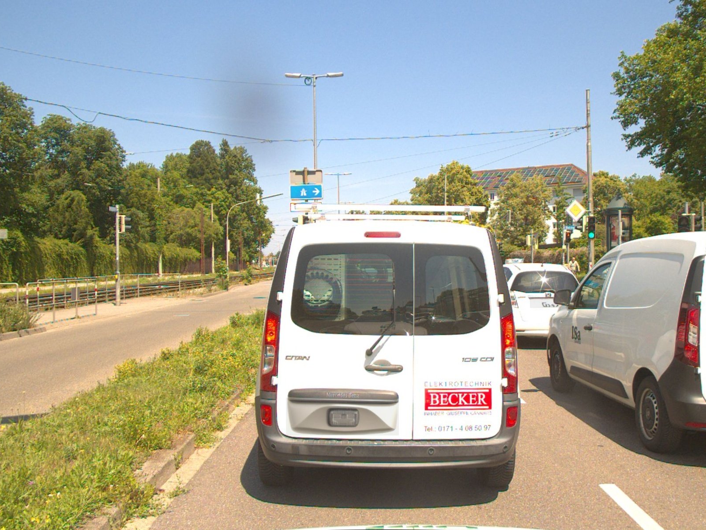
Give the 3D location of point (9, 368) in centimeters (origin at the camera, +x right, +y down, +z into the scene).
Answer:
(-515, 148, 1096)

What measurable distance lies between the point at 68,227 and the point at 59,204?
1802 mm

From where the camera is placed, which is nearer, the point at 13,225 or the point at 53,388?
the point at 53,388

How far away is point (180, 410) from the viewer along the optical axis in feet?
20.9

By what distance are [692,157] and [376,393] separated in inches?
1471

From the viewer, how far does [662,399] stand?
581 cm

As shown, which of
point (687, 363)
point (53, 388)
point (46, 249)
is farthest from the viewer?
point (46, 249)

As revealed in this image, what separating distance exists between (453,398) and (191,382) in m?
3.59

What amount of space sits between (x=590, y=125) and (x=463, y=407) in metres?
38.9

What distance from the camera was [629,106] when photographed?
39809 millimetres

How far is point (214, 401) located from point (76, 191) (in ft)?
217

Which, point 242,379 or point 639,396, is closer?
point 639,396

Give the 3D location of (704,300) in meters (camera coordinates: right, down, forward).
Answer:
(2.69, 0.26, 5.33)

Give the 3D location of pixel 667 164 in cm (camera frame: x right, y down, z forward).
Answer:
(2061, -628, 4580)

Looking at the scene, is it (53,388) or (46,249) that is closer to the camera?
(53,388)

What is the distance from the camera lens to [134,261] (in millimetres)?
70068

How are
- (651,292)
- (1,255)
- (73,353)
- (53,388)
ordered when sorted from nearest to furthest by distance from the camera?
(651,292) < (53,388) < (73,353) < (1,255)

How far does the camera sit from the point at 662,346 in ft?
18.9

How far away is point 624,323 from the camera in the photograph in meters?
6.58

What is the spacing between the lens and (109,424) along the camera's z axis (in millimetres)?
5863

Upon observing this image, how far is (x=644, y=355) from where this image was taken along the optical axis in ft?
20.1

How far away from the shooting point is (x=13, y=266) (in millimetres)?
44702

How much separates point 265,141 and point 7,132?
20.6 meters
